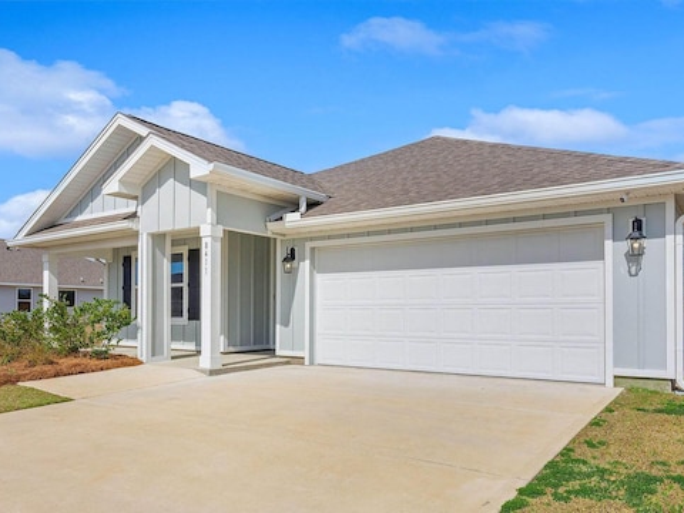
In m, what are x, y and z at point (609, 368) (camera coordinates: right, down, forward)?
(3.89, 1.63, 8.16)

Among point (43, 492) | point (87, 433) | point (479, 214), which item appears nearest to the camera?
point (43, 492)

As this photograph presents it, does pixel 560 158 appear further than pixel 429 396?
Yes

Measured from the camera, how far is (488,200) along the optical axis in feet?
29.1

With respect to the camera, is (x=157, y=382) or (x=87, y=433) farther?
(x=157, y=382)

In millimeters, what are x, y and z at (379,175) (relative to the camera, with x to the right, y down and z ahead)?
(838, -1791, 12448)

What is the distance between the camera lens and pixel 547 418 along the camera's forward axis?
6.24 m

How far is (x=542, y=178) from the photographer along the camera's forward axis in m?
8.91

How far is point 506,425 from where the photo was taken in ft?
19.5

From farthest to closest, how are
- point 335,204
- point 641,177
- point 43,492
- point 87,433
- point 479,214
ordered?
1. point 335,204
2. point 479,214
3. point 641,177
4. point 87,433
5. point 43,492

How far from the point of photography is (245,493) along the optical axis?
4018mm

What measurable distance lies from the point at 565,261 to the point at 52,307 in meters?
9.92

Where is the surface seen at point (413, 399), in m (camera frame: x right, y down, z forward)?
(0.96, 1.91, 7.48)

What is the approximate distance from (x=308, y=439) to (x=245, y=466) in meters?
0.95

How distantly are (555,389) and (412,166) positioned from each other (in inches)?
240

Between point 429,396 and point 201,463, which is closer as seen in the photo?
point 201,463

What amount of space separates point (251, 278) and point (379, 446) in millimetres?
8302

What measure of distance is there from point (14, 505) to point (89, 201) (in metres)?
11.6

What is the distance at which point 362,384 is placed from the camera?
349 inches

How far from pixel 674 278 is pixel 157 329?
9.06 m

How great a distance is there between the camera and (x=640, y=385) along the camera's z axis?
8.00 meters

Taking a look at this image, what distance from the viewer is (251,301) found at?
13033 millimetres

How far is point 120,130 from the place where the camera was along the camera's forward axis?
12534mm
